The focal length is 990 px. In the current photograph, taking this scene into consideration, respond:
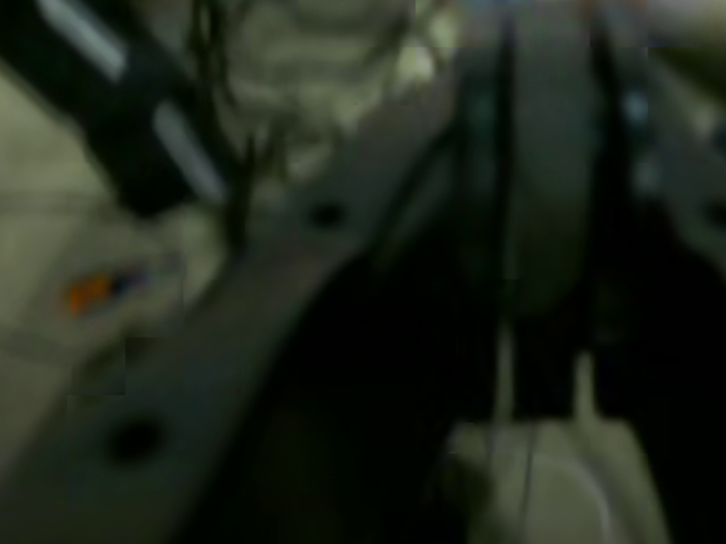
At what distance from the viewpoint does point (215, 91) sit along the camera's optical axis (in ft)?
2.980

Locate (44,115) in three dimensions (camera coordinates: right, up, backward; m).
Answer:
(-0.268, 0.140, -0.906)

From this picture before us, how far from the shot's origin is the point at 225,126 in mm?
920

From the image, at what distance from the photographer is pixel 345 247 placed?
0.085m

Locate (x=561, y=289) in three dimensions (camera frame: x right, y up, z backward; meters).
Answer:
(0.020, -0.002, -0.096)

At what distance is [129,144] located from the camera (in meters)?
0.894

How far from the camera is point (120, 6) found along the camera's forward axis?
85.7 cm

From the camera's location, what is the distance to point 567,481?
45.02 inches

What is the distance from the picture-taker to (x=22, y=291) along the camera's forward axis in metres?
0.969

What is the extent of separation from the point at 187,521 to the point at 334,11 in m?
0.859

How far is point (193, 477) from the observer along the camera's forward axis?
0.066m

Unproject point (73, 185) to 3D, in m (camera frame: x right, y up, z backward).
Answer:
(-0.248, 0.081, -0.932)

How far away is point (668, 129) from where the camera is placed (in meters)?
0.093
